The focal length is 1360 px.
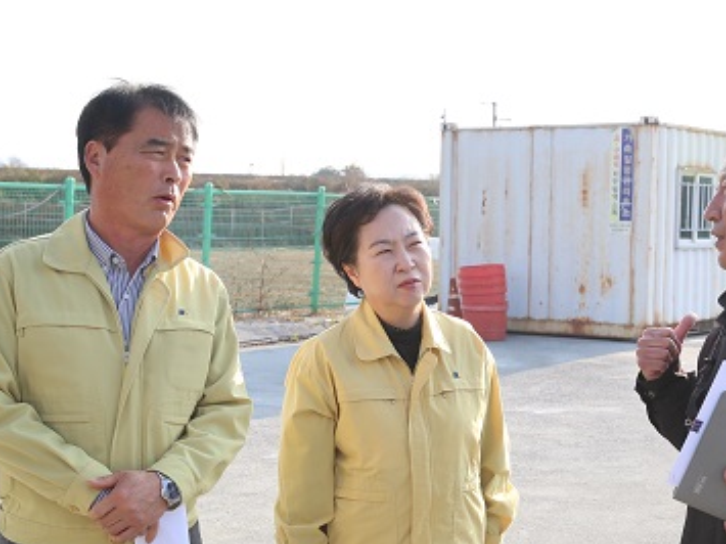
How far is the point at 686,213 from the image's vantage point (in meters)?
17.0

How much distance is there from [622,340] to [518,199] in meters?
2.24

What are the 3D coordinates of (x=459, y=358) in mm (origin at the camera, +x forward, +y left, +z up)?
(3460, -246, -222)

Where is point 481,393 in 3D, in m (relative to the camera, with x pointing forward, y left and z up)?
(3.48, -0.31, -0.31)

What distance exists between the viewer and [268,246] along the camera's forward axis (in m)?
20.3

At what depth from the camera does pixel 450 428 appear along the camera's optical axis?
11.0 feet

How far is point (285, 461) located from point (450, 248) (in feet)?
47.7

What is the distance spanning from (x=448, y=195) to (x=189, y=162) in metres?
14.4

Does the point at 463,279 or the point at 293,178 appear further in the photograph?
the point at 293,178

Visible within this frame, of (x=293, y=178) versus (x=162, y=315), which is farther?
(x=293, y=178)

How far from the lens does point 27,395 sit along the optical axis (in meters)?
3.13

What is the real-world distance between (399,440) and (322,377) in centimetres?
25

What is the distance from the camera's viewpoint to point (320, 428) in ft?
10.9

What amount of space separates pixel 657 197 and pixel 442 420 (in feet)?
43.8

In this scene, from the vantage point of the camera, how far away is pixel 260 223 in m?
20.0

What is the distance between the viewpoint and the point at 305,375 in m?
3.37

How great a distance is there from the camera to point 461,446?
3.37m

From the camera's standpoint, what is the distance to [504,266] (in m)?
16.8

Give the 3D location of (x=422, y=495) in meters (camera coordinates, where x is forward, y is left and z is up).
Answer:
(3.28, -0.14, -0.54)

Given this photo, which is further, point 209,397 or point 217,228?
point 217,228

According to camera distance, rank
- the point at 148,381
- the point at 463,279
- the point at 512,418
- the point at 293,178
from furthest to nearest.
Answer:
the point at 293,178, the point at 463,279, the point at 512,418, the point at 148,381

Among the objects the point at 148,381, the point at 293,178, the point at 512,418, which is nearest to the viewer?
the point at 148,381

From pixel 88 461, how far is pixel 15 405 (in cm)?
20
